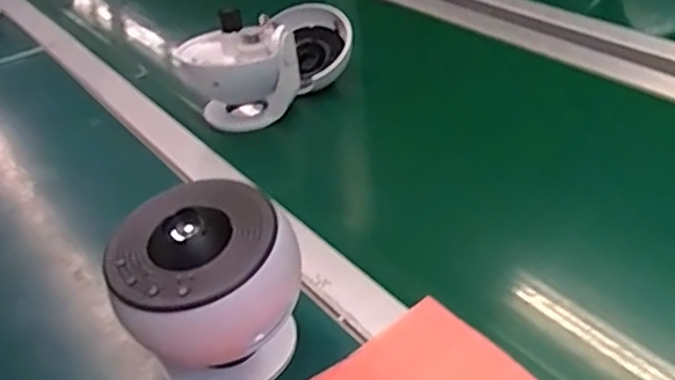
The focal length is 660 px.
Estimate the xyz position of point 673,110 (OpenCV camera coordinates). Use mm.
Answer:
(588, -139, 1136)

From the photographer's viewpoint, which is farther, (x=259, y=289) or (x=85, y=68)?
(x=85, y=68)

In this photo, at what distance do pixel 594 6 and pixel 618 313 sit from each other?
0.624 meters

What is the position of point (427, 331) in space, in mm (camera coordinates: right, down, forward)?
(59, 93, 427)

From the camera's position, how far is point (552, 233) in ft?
4.382

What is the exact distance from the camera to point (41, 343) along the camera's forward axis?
0.479 meters

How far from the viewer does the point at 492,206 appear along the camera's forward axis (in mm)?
1321

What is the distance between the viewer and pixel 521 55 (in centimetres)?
111.7

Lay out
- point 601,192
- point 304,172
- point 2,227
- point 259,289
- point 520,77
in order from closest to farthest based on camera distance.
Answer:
point 259,289 → point 2,227 → point 304,172 → point 520,77 → point 601,192

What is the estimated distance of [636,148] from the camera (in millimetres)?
1212

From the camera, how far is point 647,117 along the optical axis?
3.813ft

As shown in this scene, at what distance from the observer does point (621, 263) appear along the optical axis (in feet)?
4.326

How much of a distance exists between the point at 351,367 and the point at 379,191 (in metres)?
0.915

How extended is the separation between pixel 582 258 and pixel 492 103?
405mm

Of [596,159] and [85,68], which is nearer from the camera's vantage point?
[85,68]

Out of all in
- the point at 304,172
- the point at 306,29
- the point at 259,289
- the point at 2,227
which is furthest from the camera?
the point at 304,172

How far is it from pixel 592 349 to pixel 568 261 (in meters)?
0.982

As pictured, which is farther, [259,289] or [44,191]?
[44,191]

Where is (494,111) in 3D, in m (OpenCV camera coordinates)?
(0.289, -0.144, 1.208)

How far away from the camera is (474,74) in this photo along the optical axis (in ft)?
3.808

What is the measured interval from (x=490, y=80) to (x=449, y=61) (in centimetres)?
8.2

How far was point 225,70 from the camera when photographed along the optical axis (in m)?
0.669

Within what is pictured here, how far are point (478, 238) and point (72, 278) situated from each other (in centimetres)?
95.9
